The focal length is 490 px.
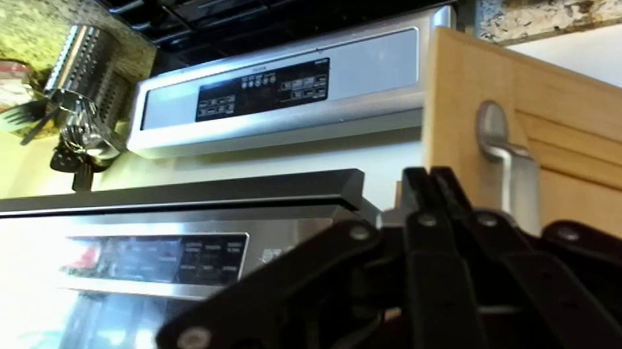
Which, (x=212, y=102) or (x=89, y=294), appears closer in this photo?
(x=89, y=294)

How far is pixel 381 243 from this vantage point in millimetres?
124

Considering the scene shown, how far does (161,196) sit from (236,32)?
0.62m

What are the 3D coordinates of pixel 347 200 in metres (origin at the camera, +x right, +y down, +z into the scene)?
(0.032, 0.023, 0.426)

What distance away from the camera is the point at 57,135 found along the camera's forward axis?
1491 mm

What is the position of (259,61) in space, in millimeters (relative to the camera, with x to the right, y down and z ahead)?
(-99, -220, 948)

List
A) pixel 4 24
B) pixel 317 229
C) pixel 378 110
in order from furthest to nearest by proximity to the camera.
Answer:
1. pixel 4 24
2. pixel 378 110
3. pixel 317 229

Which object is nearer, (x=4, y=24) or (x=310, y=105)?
(x=310, y=105)

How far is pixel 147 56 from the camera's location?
1261 mm

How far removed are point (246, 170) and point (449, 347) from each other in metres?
0.99

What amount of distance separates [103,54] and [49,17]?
0.466 ft

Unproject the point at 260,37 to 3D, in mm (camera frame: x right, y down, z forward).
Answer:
(-106, -290, 1031)

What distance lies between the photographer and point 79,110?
3.897ft

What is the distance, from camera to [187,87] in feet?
3.45

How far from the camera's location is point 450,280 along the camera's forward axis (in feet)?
0.31

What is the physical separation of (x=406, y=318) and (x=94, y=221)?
574 millimetres

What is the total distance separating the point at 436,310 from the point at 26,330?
0.61 m

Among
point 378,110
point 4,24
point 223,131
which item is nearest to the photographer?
point 378,110

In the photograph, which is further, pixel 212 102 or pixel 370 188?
pixel 212 102

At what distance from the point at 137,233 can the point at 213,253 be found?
4.86 inches

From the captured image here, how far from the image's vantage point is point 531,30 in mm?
816

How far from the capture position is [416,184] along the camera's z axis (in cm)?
15.0

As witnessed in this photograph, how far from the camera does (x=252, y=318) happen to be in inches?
3.65
